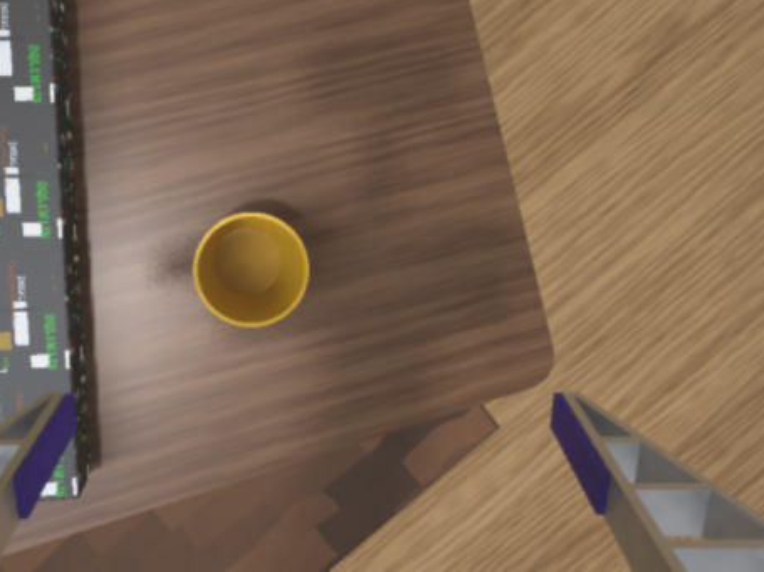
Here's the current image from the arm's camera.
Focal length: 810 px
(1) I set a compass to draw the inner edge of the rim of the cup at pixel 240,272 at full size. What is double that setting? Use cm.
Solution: 4.4cm
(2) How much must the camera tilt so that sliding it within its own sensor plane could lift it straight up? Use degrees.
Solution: 77°
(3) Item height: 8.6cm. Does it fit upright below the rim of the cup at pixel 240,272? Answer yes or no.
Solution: no
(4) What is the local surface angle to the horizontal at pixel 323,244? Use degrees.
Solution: 0°
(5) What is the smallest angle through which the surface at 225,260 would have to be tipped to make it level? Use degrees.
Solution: 0°
